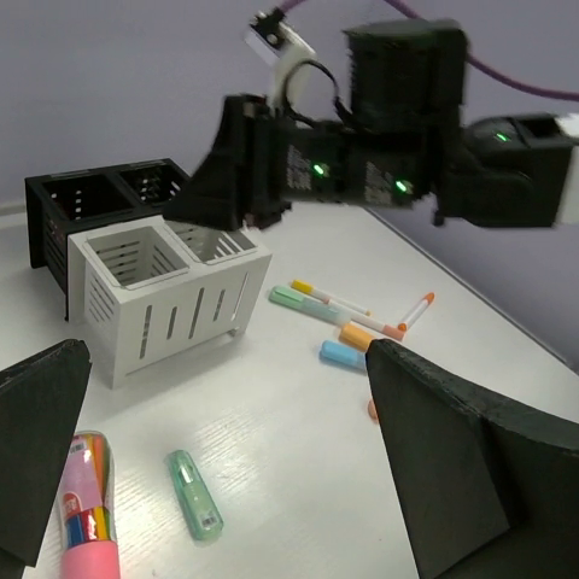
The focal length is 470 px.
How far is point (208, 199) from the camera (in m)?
0.374
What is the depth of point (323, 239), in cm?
81.6
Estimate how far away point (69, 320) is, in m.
0.545
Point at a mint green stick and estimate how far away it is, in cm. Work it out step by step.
Location: (194, 492)
Opposite edges: (173, 451), (212, 540)
Apparent span = √((212 − 173)² + (540 − 451)²) = 97 px
Physical span ≈ 8.7 cm
Distance from the camera = focal length × physical span / apparent span = 470 × 8.7 / 97 = 42.2 cm
